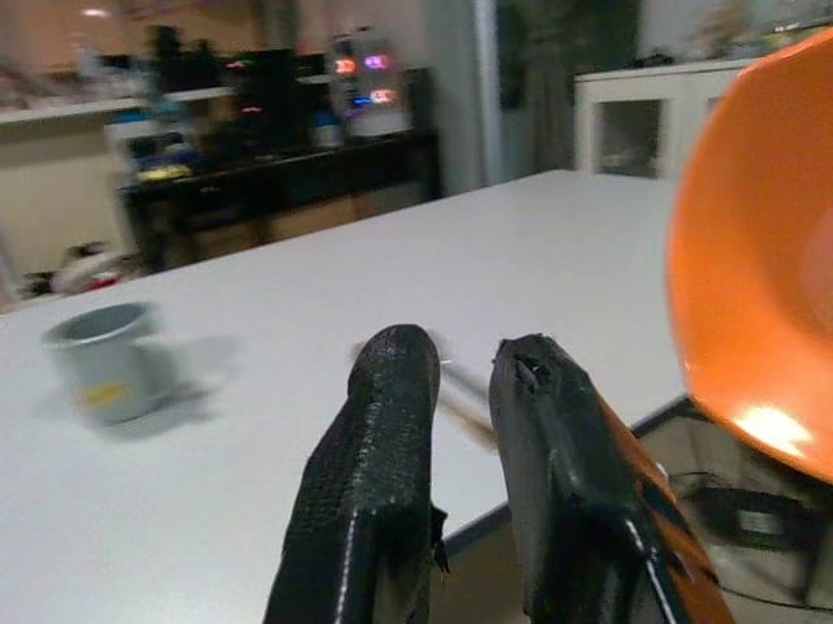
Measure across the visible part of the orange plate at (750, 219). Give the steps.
Real span ~ 14.4 cm
Endpoints: (750, 68), (750, 443)
Apparent span = 443 - 68 = 375 px
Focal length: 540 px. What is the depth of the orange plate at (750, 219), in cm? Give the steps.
Depth = focal length * real span / apparent span = 540 * 14.4 / 375 = 20.7 cm
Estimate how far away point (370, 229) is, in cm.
88.0
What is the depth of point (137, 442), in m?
0.40
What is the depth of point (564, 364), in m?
0.08
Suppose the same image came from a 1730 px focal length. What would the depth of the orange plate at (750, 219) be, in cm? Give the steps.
Depth = focal length * real span / apparent span = 1730 * 14.4 / 375 = 66.4 cm
